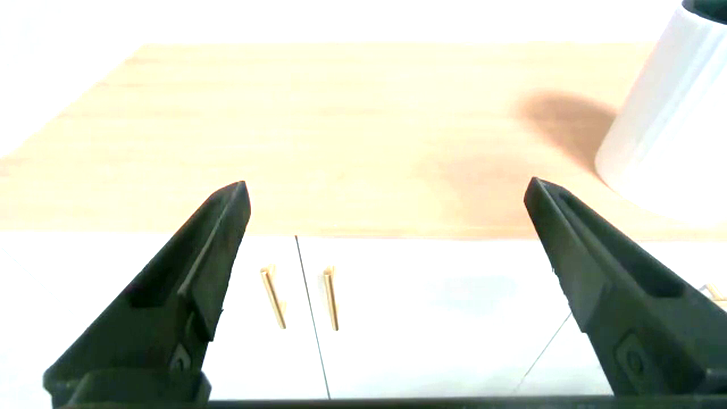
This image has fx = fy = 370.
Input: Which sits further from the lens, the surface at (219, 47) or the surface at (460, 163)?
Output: the surface at (219, 47)
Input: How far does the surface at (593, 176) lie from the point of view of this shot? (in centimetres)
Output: 48.6 cm
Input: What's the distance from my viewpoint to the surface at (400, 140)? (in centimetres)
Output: 54.8 cm
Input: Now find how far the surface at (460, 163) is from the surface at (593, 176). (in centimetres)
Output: 17.5 cm
